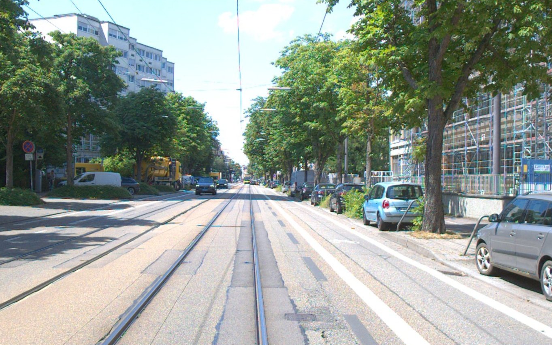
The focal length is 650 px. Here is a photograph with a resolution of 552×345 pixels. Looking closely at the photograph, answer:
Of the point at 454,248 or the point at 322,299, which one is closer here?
the point at 322,299

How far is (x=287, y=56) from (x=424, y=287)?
3797 cm

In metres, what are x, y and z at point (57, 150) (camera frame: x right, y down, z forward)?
(-17.30, -1.63, 51.42)

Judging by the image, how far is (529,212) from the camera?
34.6 feet

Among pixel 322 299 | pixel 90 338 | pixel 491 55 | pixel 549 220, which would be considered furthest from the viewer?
pixel 491 55

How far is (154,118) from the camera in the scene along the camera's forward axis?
69.0m

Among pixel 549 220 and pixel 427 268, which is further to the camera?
pixel 427 268

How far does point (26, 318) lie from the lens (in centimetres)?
705

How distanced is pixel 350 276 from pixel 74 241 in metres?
7.77

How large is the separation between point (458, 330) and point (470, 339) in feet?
1.67

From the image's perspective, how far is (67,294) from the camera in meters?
8.37

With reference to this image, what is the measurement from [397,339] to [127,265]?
244 inches

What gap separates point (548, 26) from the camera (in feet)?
48.4

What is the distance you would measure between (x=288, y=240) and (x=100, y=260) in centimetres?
584

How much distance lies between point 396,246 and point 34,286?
9841mm

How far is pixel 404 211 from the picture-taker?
71.6ft

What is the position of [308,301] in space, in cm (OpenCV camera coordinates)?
(42, 159, 845)

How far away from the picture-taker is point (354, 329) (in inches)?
271

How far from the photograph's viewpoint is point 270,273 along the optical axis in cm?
1073

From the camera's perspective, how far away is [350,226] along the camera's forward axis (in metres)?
23.5

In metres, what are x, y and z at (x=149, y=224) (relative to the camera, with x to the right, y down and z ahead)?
(-4.20, 1.64, 21.61)

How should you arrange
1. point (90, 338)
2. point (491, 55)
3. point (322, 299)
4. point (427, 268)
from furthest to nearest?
point (491, 55)
point (427, 268)
point (322, 299)
point (90, 338)

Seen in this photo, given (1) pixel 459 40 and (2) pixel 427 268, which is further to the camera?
(1) pixel 459 40
